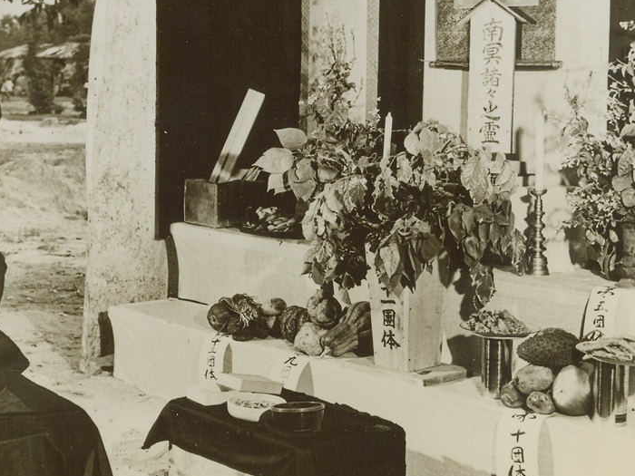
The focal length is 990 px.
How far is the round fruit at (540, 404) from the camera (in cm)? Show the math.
Endpoints: (525, 404), (554, 404)
True size ≈ 9.8 cm
Size in the image = 554 − 525 = 29 px
Depth = focal length × true size / size in the image = 990 × 9.8 / 29 = 334.6 cm
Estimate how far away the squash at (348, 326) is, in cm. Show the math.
Endpoints: (365, 301), (365, 355)
True size ≈ 22.3 cm
Size in the image = 355 − 301 = 54 px
Depth = focal length × true size / size in the image = 990 × 22.3 / 54 = 408.8 cm
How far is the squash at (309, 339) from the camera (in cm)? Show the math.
Endpoints: (309, 322), (309, 356)
True size ≈ 14.4 cm
Size in the image = 356 − 322 = 34 px
Depth = focal length × true size / size in the image = 990 × 14.4 / 34 = 419.3 cm
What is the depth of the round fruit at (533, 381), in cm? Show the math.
Endpoints: (512, 379), (553, 379)
True size ≈ 14.3 cm
Size in the image = 553 − 512 = 41 px
Depth = focal length × true size / size in the image = 990 × 14.3 / 41 = 345.3 cm
